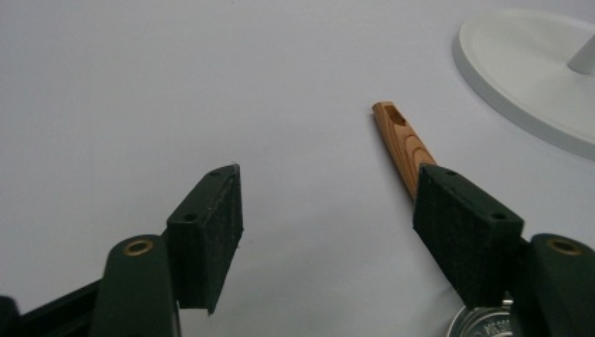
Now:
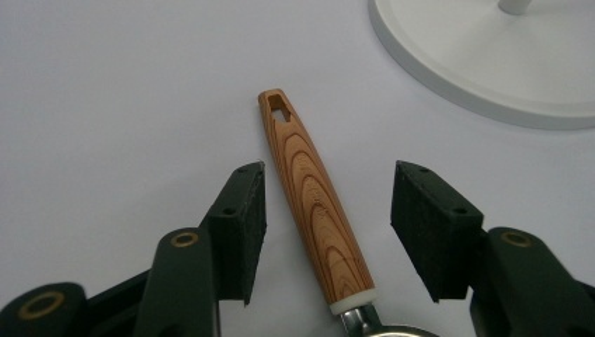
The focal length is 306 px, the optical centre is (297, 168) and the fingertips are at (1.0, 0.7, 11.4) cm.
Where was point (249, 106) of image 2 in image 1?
[362, 113]
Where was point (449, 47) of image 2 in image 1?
[528, 90]
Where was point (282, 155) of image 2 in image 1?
[403, 149]
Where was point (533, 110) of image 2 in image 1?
out of view
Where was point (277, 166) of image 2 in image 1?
[396, 159]
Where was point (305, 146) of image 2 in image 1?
[421, 145]
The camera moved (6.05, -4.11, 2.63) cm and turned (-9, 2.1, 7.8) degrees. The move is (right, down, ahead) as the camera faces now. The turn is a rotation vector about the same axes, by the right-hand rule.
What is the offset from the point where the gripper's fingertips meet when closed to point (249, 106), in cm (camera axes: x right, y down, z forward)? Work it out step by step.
Match in image 1: (362, 113)
Lens distortion: small
Corrected for the turn = (362, 113) rotated by (9, -2.1, -7.8) degrees = (341, 54)
Disparity in x = 341 - 249 = 92 px
Pixels from centre = 341 - 297 = 44 px
Depth = (focal length · move right - pixels from centre · move ahead) / disparity = (306 · 6.05 - 44 · 2.63) / 92 = (1851.3 - 115.72) / 92 = 1735.58 / 92 = 18.9 cm
Right of the camera = (x - centre x) · depth / focal length = (249 - 297) · 18.9 / 306 = -3.0 cm
Down from the camera = (y - centre y) · depth / focal length = (106 - 168) · 18.9 / 306 = -3.8 cm
Offset = (right, down, depth) - fingertips = (-3.0, -3.8, 18.9) - (1.0, 0.7, 11.4) = (-4.0, -4.5, 7.5) cm
Between the fingers? no
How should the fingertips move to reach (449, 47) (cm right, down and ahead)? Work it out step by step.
Match in image 1: (528, 90)
Lens distortion: small
Corrected for the turn = (528, 90) rotated by (9, -2.1, -7.8) degrees = (508, 7)
Disparity in x = 508 - 449 = 59 px
Pixels from centre = 508 - 297 = 211 px
Depth = (focal length · move right - pixels from centre · move ahead) / disparity = (306 · 6.05 - 211 · 2.63) / 59 = (1851.3 - 554.93) / 59 = 1296.37 / 59 = 22.0 cm
Right of the camera = (x - centre x) · depth / focal length = (449 - 297) · 22.0 / 306 = 10.9 cm
Down from the camera = (y - centre y) · depth / focal length = (47 - 168) · 22.0 / 306 = -8.7 cm
Offset = (right, down, depth) - fingertips = (10.9, -8.7, 22.0) - (1.0, 0.7, 11.4) = (9.9, -9.4, 10.6) cm
Between the fingers? no
